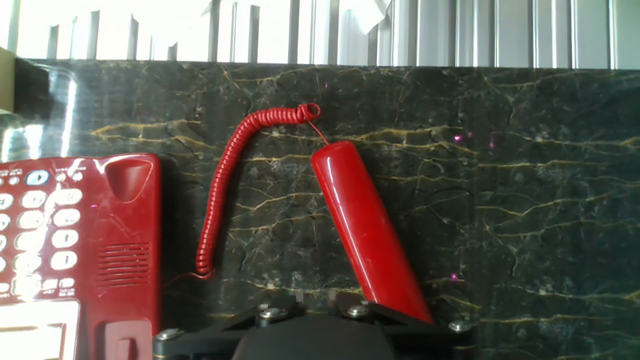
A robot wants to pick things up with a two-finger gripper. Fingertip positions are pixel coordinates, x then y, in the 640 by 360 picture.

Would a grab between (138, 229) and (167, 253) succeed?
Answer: No

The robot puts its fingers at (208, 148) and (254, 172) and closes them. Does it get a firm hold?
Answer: Yes

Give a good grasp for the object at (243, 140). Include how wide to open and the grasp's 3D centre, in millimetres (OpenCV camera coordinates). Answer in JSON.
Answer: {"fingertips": [[210, 156], [245, 180]], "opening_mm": 40, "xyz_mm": [-91, -7, 433]}

